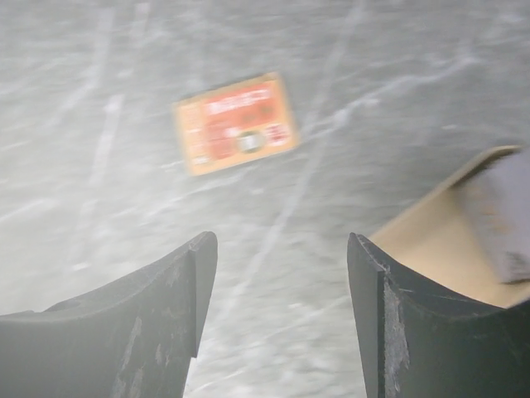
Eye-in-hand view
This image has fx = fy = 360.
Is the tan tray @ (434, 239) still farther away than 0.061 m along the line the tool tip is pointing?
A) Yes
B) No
A

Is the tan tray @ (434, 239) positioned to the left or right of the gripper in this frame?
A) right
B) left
A

